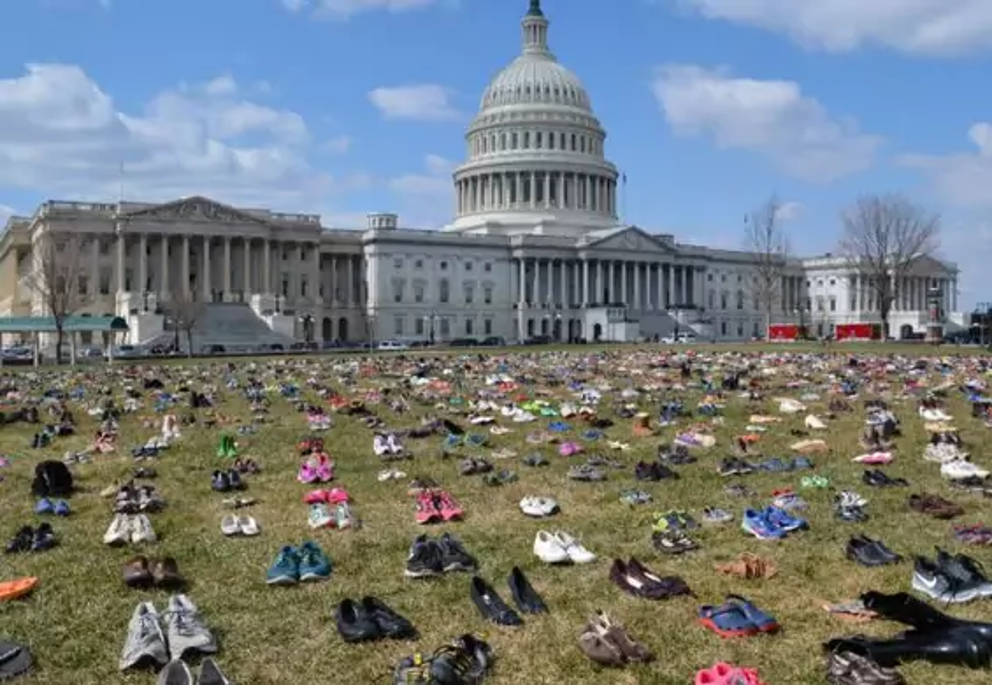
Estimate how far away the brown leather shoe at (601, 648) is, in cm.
791.4
